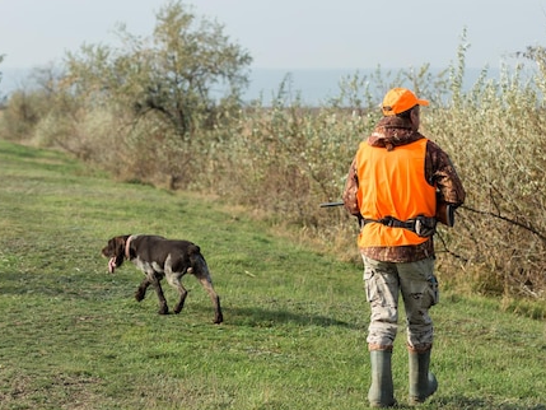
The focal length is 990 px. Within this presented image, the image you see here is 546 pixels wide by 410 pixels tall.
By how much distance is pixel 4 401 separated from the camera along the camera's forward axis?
7.55 metres

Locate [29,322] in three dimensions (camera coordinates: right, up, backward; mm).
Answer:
(-2534, -1227, -10391)

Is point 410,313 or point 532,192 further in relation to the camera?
point 532,192

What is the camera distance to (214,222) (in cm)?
2139

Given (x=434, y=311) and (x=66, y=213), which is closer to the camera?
(x=434, y=311)

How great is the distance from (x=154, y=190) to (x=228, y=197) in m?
3.82

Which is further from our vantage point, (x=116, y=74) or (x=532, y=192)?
(x=116, y=74)

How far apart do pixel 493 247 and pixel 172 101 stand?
2119 centimetres

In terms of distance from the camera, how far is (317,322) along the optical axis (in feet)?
35.7

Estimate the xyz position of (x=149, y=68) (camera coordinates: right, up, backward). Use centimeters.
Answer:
(-420, 466, -3388)

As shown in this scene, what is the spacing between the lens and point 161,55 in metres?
34.0

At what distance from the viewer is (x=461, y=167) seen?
1413 centimetres

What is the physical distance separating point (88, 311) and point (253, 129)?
508 inches

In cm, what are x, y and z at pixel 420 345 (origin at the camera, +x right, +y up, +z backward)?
(109, -104, -737)

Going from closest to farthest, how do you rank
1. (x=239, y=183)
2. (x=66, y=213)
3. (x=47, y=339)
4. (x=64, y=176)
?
(x=47, y=339), (x=66, y=213), (x=239, y=183), (x=64, y=176)

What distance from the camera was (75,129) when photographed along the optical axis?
146 ft

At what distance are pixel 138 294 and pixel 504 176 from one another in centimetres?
511

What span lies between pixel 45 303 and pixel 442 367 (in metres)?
4.82

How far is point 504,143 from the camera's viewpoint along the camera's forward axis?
42.1 feet

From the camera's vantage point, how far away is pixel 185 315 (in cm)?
1101

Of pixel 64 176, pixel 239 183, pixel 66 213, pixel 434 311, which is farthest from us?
pixel 64 176

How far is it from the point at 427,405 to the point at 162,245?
416cm

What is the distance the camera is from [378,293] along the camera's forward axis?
732 centimetres
